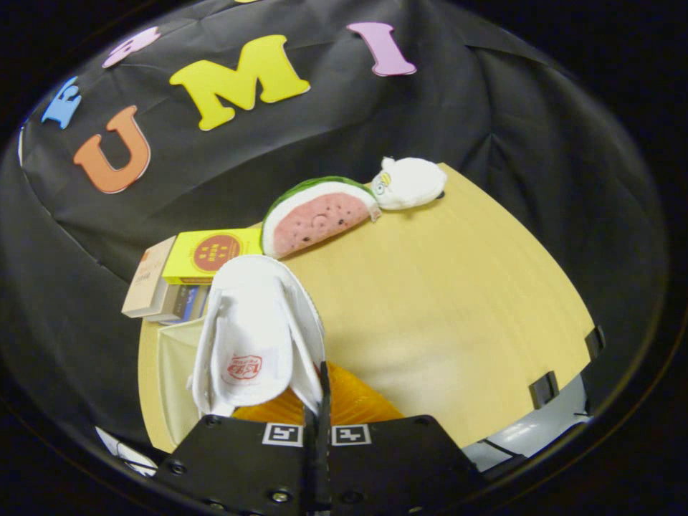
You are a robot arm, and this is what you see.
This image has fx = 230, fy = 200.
Find the depth of the watermelon-slice plush located at (x=315, y=215). [centimetres] Return JSON. Answer: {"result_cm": 50.9}
Determine the distance from the white shoe located at (x=254, y=330) to the spot at (x=308, y=233). [centimetres] Return JSON. Answer: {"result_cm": 42.0}
Please estimate how far the pale cream panel located at (x=175, y=365) lies from the white plush toy located at (x=408, y=183). [centimetres] Return JSON. Answer: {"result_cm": 67.6}
Does the white shoe located at (x=254, y=330) or the worktop located at (x=455, y=308) sit farther from the camera? Return JSON. Answer: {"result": "worktop"}
Less than 100cm from the camera: is that where the white plush toy located at (x=408, y=183) is? Return JSON. Answer: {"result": true}
Tell me the distance from the camera to the spot at (x=307, y=164). [centimetres] Return JSON. Answer: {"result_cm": 70.5}
